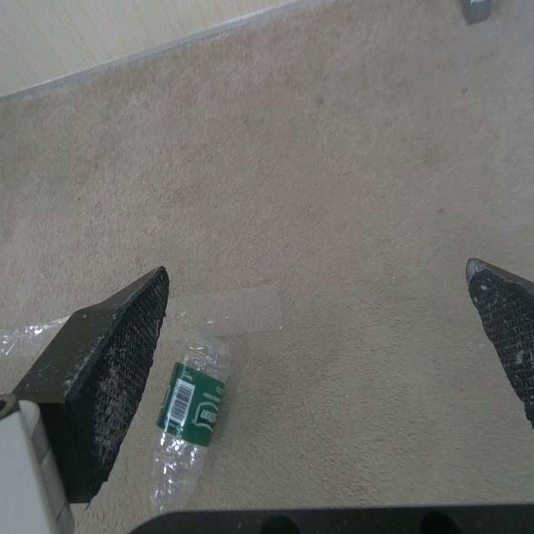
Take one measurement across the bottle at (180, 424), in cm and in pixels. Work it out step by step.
Physical size ≈ 5.8 cm
Edges: (158, 418), (211, 432)
Apparent size = sqrt((211 - 158)^2 + (432 - 418)^2) = 55 px
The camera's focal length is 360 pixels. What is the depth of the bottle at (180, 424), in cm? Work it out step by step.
Distance from the camera = focal length * physical size / apparent size = 360 * 5.8 / 55 = 38.0 cm
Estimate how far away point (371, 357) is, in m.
0.378
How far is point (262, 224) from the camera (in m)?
0.467
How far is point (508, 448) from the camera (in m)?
0.326
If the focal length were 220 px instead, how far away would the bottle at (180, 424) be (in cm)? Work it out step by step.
Distance from the camera = focal length * physical size / apparent size = 220 * 5.8 / 55 = 23.2 cm
